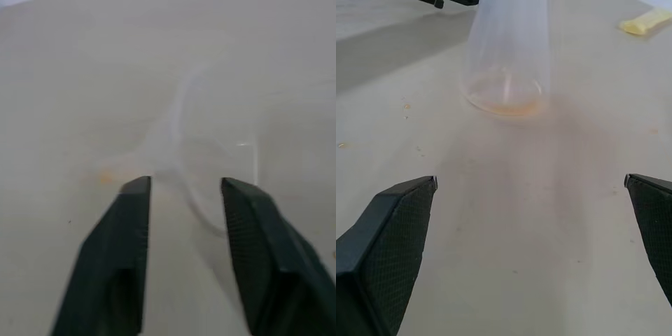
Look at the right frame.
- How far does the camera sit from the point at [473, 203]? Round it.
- 0.17 meters
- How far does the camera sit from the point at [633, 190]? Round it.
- 0.10 meters
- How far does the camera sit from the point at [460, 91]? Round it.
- 0.26 meters
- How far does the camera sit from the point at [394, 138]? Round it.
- 0.20 meters
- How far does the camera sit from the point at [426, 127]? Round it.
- 0.22 meters
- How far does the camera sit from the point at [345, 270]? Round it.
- 0.06 meters
